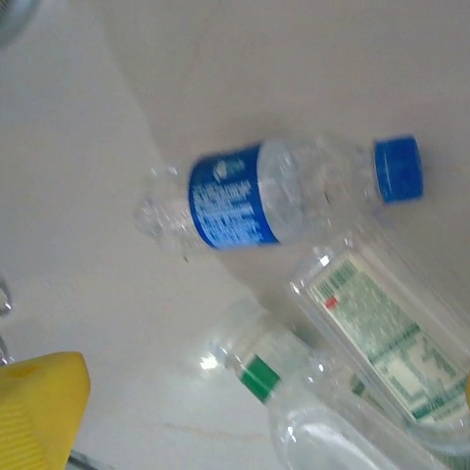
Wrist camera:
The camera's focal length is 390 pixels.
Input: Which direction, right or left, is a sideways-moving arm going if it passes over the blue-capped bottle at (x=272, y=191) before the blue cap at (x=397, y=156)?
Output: Right
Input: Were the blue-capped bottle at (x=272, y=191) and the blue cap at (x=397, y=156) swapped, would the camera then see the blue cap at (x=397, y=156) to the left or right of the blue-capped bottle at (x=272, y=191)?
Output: Left
